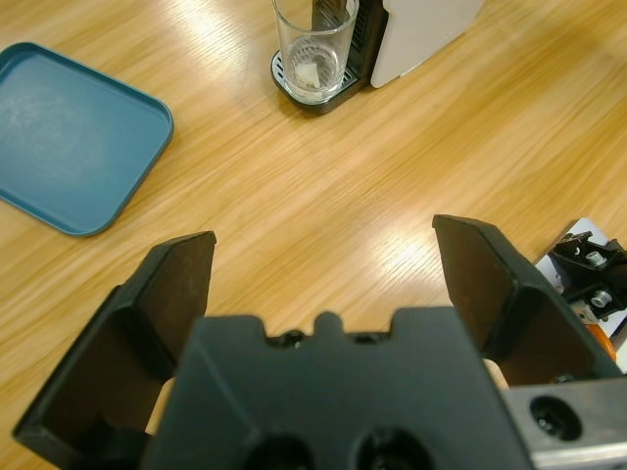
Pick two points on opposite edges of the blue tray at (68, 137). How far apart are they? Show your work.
Real size ≈ 17.4 cm
Edges: (30, 213), (97, 71)
Apparent size = √((97 − 30)² + (213 − 71)²) = 157 px
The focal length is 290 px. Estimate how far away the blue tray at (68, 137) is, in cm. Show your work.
Depth = focal length × real size / apparent size = 290 × 17.4 / 157 = 32.1 cm
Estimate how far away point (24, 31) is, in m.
0.336
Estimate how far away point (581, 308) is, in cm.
28.6
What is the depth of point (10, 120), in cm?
31.0
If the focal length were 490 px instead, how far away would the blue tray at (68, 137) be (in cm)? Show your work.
Depth = focal length × real size / apparent size = 490 × 17.4 / 157 = 54.3 cm
